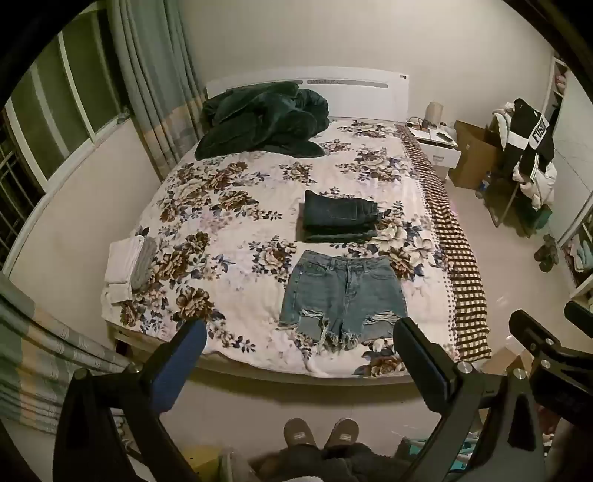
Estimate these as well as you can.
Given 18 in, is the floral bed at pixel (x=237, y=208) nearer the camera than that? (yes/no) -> No
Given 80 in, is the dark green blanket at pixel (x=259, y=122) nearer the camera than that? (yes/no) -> Yes
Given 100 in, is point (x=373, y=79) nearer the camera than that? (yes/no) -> Yes
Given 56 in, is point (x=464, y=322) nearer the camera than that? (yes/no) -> Yes
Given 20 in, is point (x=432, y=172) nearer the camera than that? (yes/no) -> No
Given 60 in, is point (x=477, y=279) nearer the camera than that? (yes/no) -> Yes
